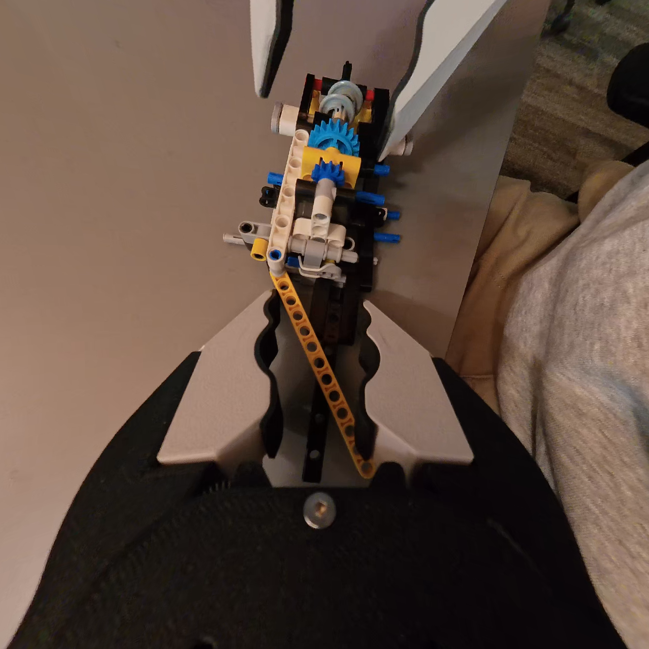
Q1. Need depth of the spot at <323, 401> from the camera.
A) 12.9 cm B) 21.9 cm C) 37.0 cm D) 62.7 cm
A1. A

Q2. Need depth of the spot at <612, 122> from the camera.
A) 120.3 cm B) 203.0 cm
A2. A

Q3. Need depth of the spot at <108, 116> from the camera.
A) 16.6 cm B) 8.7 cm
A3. A

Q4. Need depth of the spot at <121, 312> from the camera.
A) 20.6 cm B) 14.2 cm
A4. B

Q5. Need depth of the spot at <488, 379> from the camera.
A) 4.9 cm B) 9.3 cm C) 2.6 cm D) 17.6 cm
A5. D

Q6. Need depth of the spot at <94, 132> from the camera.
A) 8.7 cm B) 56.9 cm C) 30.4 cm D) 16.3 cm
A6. D

